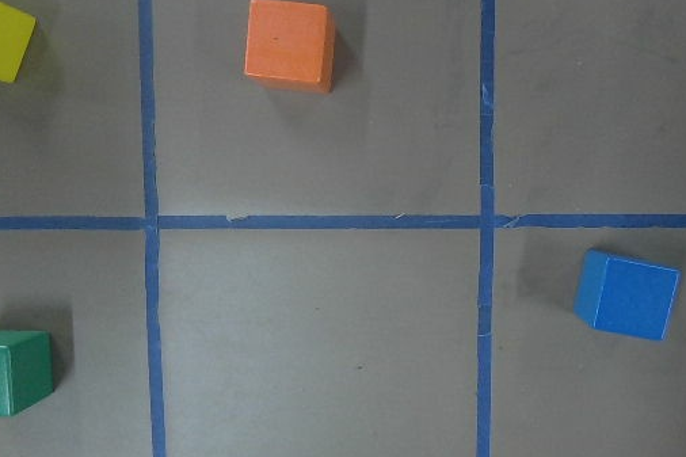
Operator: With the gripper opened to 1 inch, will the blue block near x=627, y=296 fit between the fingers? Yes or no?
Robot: No.
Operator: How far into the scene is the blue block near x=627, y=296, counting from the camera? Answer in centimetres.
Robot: 41
